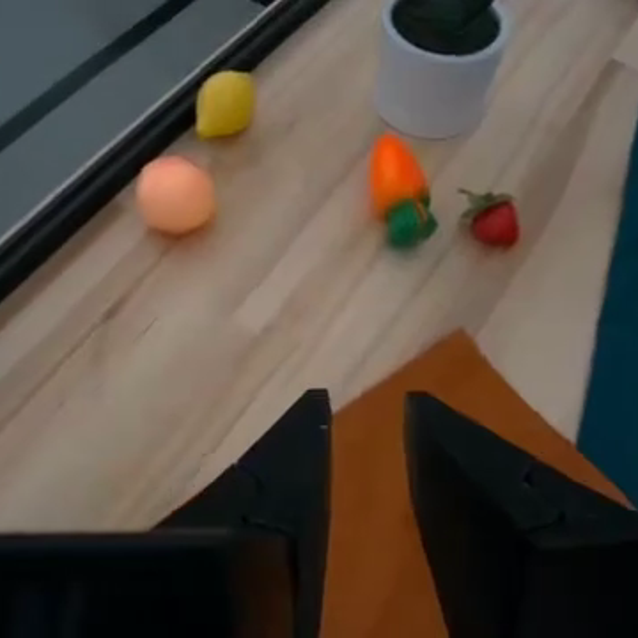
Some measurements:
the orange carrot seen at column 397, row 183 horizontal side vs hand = right
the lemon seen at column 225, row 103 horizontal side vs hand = left
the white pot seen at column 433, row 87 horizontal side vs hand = right
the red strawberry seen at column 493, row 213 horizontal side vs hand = right
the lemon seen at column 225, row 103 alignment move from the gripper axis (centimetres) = 8.0 to the left and 6.5 up
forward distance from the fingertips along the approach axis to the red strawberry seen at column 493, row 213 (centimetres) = 30.5
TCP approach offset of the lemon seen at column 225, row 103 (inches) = 14.4
